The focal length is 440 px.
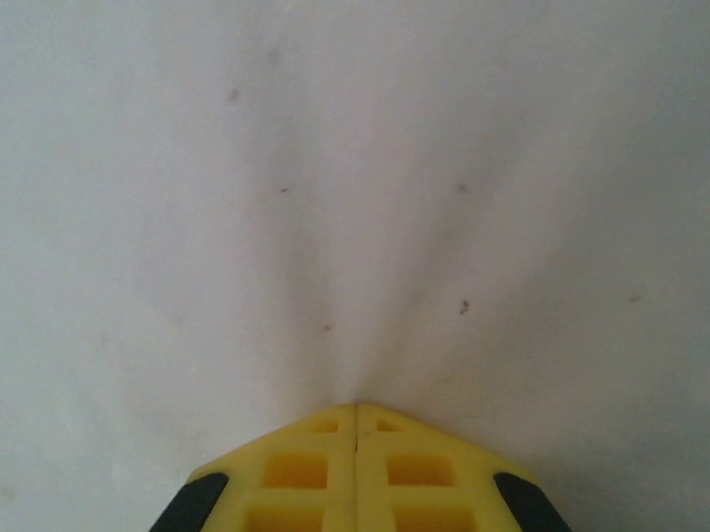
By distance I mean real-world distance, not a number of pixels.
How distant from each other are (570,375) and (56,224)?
0.13 metres

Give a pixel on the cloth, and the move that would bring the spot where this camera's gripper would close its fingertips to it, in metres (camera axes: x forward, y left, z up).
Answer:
(334, 166), offset (-0.010, 0.005, 0.054)

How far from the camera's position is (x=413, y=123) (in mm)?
76

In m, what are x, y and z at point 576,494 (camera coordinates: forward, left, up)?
(0.082, -0.041, -0.044)

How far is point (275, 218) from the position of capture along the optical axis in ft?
0.29

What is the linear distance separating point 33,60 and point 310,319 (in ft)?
0.29

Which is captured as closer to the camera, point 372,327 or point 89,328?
point 372,327

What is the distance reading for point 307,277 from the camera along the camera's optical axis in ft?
0.30

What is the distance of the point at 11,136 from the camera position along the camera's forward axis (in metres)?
0.11

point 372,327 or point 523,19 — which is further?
point 372,327

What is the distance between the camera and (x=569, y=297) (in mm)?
75

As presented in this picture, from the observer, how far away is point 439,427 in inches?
3.49

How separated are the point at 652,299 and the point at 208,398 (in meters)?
0.10

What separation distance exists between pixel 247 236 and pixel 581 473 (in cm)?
8.1

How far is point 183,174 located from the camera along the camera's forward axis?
0.10 meters

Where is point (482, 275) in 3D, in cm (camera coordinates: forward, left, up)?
(7.9, -2.2, -0.2)

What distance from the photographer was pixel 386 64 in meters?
0.08
